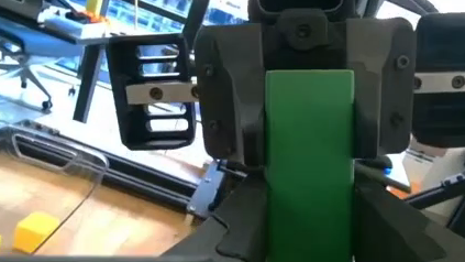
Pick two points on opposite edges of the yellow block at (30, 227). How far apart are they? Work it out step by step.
Physical size ≈ 3.2 cm
Edges: (23, 220), (43, 240)
Apparent size = √((43 − 23)² + (240 − 220)²) = 28 px
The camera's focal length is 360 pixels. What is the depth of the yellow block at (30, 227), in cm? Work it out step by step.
Depth = focal length × physical size ÷ apparent size = 360 × 3.2 ÷ 28 = 41.1 cm
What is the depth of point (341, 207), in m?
0.09
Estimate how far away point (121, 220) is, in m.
0.51
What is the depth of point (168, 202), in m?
0.58
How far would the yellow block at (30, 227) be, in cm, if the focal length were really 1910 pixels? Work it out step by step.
Depth = focal length × physical size ÷ apparent size = 1910 × 3.2 ÷ 28 = 218.3 cm
